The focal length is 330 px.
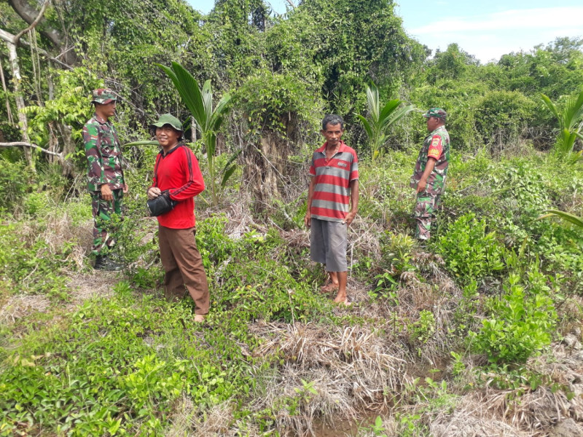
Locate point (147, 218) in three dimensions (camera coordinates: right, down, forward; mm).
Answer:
(-1866, -5, 4316)

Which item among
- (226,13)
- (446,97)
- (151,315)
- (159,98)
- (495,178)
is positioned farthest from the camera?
(446,97)

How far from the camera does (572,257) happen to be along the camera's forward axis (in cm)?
319

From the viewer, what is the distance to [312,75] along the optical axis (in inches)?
304

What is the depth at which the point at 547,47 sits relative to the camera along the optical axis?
14.5m

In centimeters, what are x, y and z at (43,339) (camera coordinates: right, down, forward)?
(-172, 84, 231)

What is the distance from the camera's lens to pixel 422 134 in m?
9.29

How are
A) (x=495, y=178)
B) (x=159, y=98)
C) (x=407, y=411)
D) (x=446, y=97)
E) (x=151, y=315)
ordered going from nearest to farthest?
(x=407, y=411) < (x=151, y=315) < (x=495, y=178) < (x=159, y=98) < (x=446, y=97)

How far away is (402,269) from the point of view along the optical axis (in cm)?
343

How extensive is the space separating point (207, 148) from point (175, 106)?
4127 mm

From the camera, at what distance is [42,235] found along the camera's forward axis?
149 inches

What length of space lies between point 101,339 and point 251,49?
7.89 meters

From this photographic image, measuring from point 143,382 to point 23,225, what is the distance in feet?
10.3

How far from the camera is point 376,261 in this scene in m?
3.71

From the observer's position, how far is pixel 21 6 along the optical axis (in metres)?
5.85

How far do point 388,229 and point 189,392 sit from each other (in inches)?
113

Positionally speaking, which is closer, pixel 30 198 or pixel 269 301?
pixel 269 301

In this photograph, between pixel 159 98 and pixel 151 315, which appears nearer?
pixel 151 315

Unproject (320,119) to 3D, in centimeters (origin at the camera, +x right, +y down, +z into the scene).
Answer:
(44, -153, 513)

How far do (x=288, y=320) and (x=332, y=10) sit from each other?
9.10m

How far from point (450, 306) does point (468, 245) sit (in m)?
0.67

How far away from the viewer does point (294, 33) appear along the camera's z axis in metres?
8.22

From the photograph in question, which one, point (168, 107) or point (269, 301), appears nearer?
point (269, 301)
